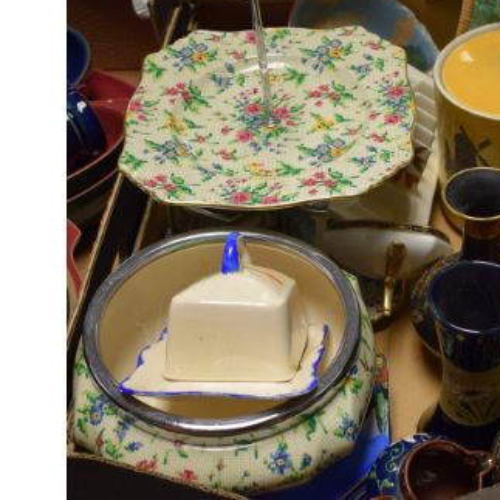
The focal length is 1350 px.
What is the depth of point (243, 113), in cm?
110.9
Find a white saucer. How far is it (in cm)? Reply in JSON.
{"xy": [228, 389], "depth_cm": 93.5}
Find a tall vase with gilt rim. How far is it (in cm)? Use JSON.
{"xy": [485, 245], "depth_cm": 97.7}
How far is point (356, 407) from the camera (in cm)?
92.1
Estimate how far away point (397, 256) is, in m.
1.093
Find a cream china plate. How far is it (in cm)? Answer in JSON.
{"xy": [234, 135], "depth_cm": 108.6}
